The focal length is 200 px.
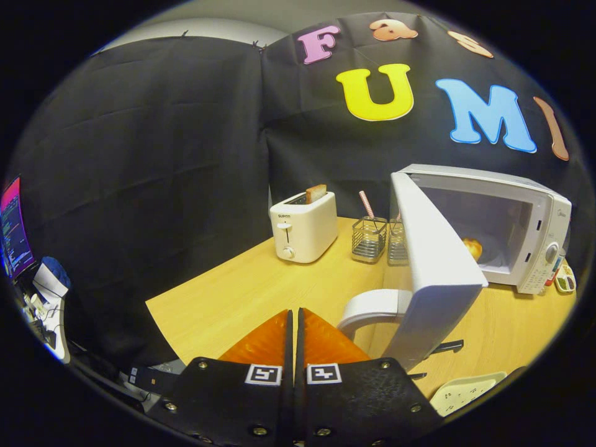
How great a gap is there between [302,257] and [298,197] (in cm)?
19.0

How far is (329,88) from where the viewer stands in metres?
0.677

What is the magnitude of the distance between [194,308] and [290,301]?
0.712 ft

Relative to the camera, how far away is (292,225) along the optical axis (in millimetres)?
470

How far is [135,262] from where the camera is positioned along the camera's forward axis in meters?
0.604

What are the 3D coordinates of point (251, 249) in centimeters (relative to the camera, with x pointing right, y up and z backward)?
(-15.7, -10.1, -66.5)

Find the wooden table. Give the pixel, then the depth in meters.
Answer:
[243,297], 0.406 meters

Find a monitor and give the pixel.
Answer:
(13, 226)

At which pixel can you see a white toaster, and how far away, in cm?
(303, 226), 46.5 cm

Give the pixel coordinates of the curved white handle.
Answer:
(374, 307)

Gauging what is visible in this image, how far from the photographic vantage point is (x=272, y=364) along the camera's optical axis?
7.1 centimetres

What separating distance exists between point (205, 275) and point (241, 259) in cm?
13.0

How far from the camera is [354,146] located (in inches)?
28.53

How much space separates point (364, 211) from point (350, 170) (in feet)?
0.650

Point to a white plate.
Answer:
[465, 392]

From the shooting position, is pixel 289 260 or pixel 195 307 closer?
pixel 195 307

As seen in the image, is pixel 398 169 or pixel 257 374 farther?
pixel 398 169

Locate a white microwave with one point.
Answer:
(522, 223)

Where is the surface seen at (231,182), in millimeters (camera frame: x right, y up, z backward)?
(-297, 210, -861)

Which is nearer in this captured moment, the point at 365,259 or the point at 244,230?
the point at 365,259

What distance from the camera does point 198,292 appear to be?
1.431 feet

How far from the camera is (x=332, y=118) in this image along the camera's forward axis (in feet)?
2.388

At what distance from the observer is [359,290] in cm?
38.4
